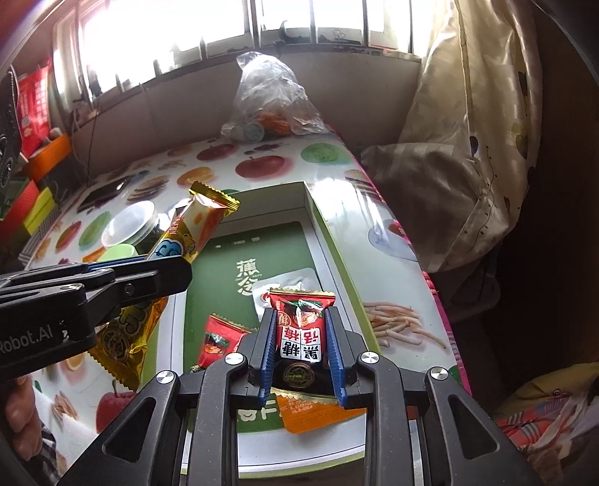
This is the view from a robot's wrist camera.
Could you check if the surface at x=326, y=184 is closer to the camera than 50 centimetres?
Yes.
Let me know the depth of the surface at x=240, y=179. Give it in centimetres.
32.9 centimetres.
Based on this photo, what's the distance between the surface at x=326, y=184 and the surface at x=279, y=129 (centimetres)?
23.0 centimetres.
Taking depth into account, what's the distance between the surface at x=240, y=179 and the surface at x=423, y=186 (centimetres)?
39.2 centimetres.
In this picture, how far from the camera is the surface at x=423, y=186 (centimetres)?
45.1 centimetres.
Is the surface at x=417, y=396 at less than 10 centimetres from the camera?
Yes.
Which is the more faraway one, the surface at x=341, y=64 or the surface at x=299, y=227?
The surface at x=341, y=64.
